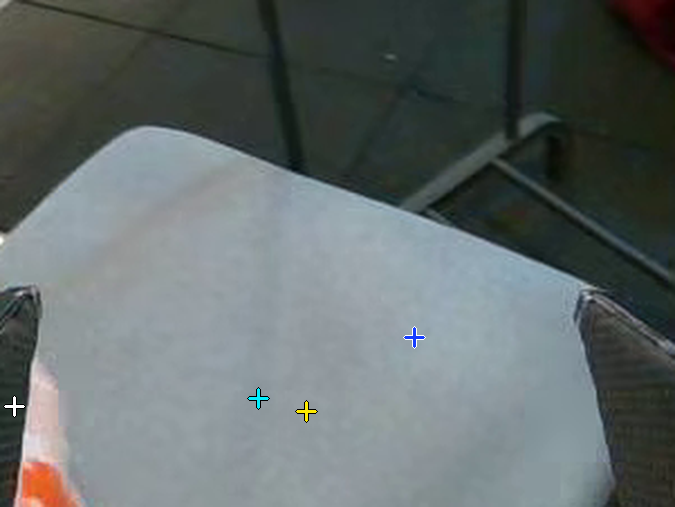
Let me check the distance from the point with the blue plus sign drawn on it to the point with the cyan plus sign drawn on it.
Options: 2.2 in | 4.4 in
4.4 in

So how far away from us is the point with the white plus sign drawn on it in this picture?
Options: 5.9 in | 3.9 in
3.9 in

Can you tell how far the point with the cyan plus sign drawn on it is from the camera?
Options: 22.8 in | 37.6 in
22.8 in

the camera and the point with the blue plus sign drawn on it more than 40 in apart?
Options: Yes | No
No

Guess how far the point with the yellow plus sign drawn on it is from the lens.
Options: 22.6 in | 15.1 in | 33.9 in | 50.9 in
22.6 in

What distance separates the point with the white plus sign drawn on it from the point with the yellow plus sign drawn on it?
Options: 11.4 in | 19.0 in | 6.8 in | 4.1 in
19.0 in

